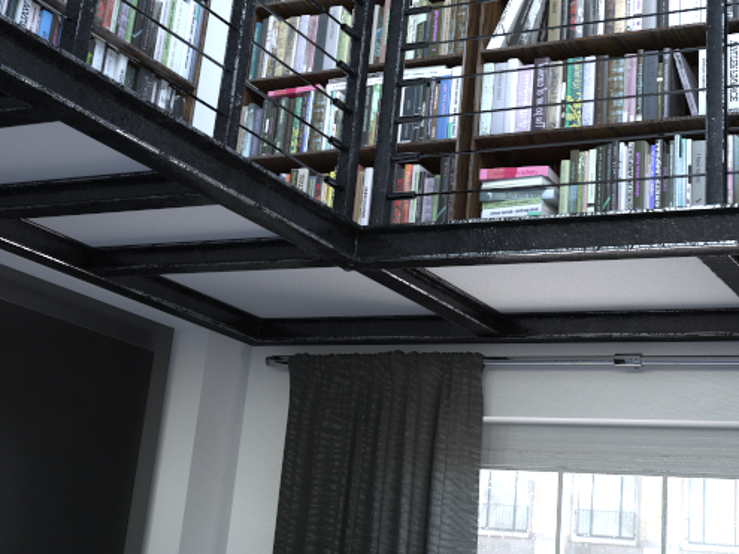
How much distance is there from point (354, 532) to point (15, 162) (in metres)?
1.63

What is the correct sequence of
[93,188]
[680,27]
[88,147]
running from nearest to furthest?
[88,147]
[93,188]
[680,27]

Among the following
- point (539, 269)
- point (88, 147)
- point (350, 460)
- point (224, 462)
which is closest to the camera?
point (88, 147)

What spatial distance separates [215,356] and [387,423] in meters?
0.64

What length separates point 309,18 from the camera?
4.48 metres

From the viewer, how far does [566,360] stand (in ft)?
12.8

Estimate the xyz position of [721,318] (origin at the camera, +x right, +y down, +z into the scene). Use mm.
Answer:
(986, 114, 3746)

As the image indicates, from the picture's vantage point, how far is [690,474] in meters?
3.87

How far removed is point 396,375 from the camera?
4144mm

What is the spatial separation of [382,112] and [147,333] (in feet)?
4.18

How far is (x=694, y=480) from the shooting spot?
3876mm

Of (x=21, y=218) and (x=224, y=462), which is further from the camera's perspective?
(x=224, y=462)

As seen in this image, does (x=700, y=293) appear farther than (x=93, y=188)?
Yes

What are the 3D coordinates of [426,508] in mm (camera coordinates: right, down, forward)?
(166, 669, 3980)

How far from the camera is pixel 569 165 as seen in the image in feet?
12.7

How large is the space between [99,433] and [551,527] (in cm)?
138

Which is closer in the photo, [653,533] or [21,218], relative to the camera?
[21,218]

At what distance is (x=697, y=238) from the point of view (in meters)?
2.92

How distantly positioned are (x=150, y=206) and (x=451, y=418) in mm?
1353

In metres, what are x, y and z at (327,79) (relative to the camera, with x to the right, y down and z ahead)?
(-0.14, -0.66, 4.41)

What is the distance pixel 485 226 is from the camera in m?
3.17

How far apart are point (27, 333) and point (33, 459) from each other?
35cm

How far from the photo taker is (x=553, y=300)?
3834 millimetres
